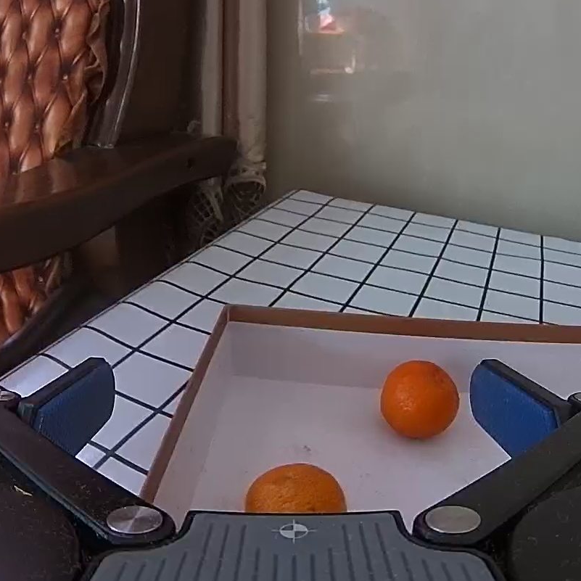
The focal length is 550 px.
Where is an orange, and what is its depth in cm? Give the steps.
Location: (421, 397)
Edges: (391, 427), (446, 372)
Size in the image = √((446 - 391)² + (427 - 372)²) = 78 px
Real size ≈ 3.8 cm
Depth = focal length × real size / size in the image = 550 × 3.8 / 78 = 26.8 cm
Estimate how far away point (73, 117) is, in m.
0.522
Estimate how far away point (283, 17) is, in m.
0.641
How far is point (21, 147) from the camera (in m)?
0.545
